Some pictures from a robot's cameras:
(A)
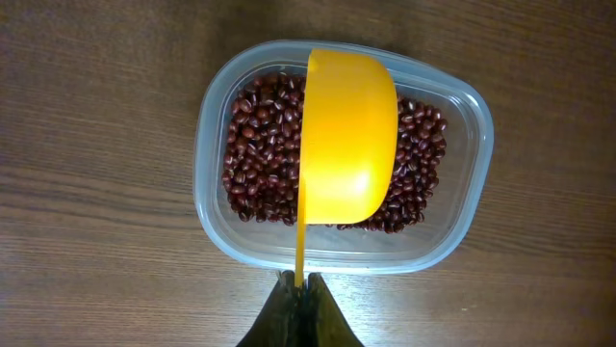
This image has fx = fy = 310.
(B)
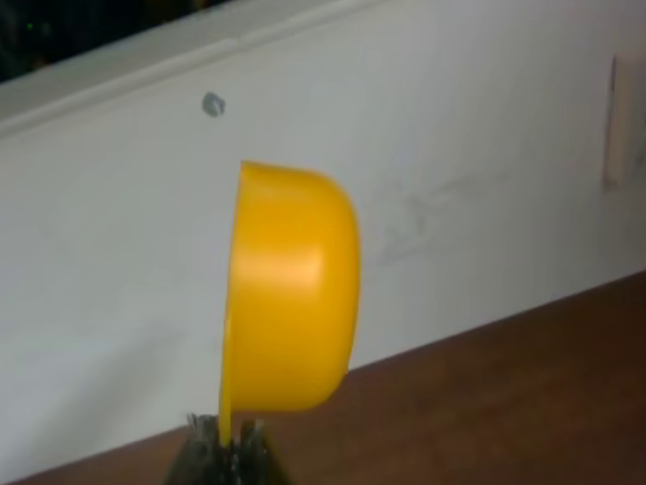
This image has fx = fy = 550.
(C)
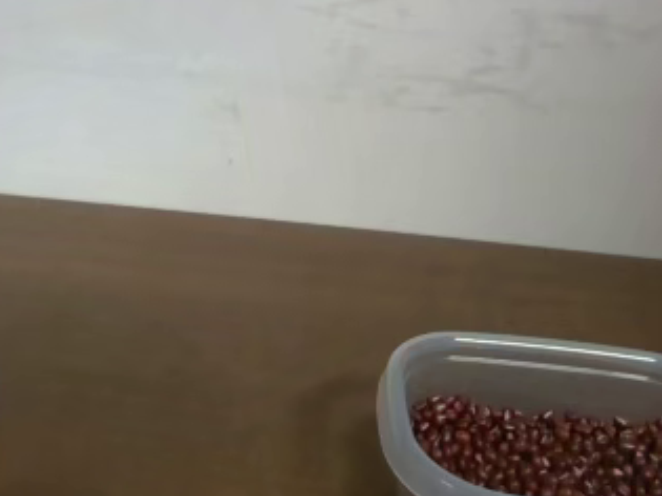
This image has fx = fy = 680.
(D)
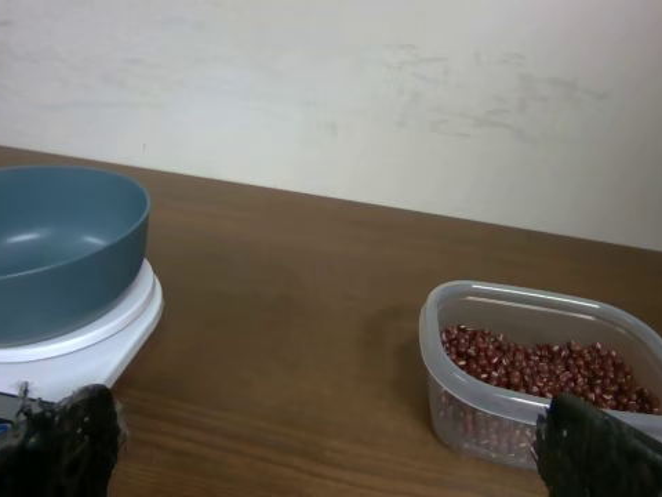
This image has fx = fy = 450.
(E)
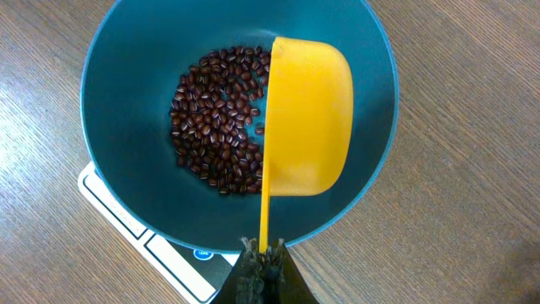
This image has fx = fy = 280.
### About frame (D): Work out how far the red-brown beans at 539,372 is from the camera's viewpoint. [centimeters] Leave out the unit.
30

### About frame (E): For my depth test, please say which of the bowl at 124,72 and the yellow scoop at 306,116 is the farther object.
bowl

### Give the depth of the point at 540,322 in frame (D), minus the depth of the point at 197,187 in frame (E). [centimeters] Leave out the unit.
13

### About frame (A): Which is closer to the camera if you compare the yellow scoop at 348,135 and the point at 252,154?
yellow scoop at 348,135

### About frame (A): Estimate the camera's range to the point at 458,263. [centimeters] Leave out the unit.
29

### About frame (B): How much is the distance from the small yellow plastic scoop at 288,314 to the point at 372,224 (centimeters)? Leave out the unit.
44

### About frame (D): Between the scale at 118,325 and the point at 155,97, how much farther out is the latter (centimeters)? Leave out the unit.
29

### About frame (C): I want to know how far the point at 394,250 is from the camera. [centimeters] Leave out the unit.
60

